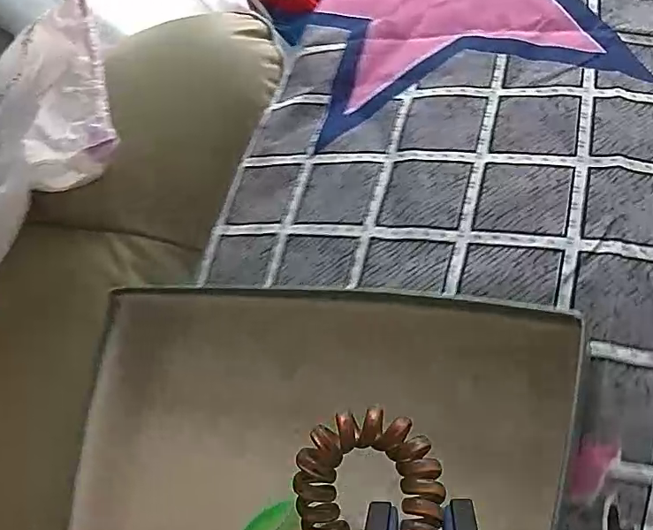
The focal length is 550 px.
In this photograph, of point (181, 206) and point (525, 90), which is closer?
point (525, 90)

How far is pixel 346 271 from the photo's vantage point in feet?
0.759

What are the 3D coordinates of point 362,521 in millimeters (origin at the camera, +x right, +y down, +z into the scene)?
(11, 91, 178)

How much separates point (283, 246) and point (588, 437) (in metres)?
0.157

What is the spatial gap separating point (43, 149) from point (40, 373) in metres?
0.212

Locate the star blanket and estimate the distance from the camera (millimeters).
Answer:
(519, 170), 213 millimeters

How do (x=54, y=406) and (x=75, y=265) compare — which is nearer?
(x=54, y=406)

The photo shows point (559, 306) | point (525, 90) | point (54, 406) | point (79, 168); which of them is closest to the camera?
point (559, 306)

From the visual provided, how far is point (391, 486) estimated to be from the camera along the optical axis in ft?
0.587

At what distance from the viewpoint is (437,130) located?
24.2 centimetres

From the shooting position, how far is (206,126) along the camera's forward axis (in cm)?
45.8

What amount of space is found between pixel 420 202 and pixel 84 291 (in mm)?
359

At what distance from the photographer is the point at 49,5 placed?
67.8 centimetres

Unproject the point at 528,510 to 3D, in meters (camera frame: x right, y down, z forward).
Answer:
(0.064, 0.078, 0.153)

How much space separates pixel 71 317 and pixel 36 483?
0.159 meters

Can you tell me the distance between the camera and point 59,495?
0.414 meters

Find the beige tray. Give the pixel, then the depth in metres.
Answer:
[125, 346], 0.253 metres

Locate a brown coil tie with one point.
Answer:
[373, 479]

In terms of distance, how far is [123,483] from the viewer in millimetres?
242

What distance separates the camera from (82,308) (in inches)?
18.23
